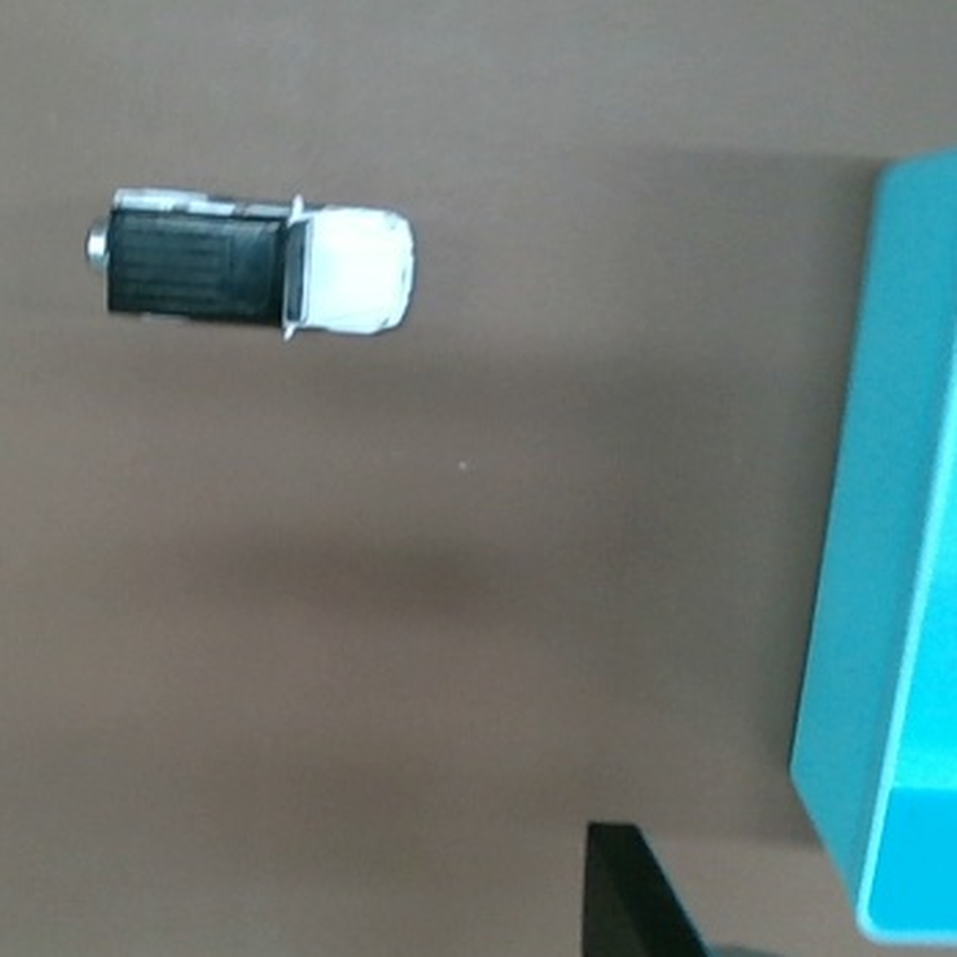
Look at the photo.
Q1. From the gripper, is the bin at pixel (895, 706) toward the right or left edge of the image?
A1. Right.

Q2. Going by the photo, to move the jeep at pixel (258, 269) to where the bin at pixel (895, 706) is, would you go right or left?
A2. Right.

